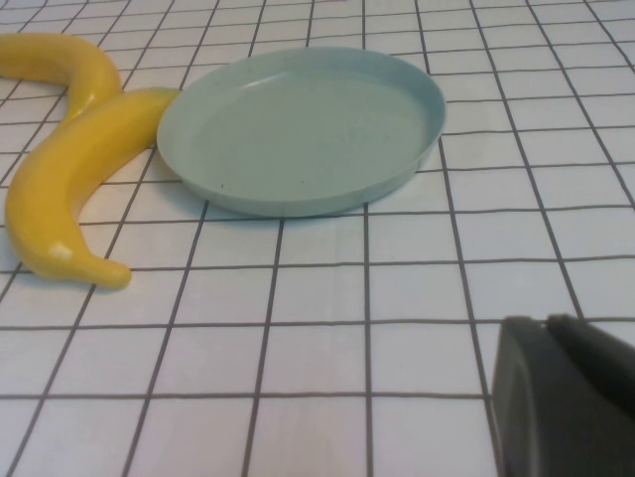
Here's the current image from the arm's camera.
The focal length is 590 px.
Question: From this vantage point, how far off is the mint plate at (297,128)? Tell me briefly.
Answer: The depth is 16.1 in.

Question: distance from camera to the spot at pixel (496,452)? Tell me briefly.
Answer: It's roughly 9.2 in from the lens.

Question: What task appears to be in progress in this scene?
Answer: Possibly placing bananas on a plate

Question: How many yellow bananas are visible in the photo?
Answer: Two bananas

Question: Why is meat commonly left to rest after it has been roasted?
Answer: Resting allows the juices to redistribute, so that the meat remains moist when it is carved.

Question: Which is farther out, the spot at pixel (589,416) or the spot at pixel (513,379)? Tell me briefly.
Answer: The spot at pixel (513,379), it's more distant.

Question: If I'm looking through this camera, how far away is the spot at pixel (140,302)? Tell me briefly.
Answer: 12.0 in or so.

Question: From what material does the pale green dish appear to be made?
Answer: The pale green dish appears to be made of plastic.

